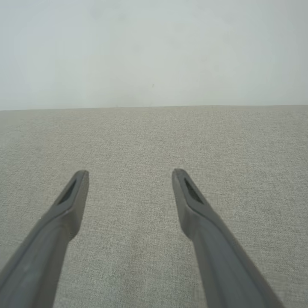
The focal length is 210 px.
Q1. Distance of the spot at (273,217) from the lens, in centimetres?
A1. 19.8 centimetres

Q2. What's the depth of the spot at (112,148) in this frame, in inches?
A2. 12.1 inches

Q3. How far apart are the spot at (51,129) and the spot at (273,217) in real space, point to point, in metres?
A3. 0.371 metres

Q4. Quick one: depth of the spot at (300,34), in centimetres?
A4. 46.3 centimetres

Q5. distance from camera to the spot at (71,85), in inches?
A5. 24.6 inches

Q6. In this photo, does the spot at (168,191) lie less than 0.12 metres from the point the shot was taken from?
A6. no

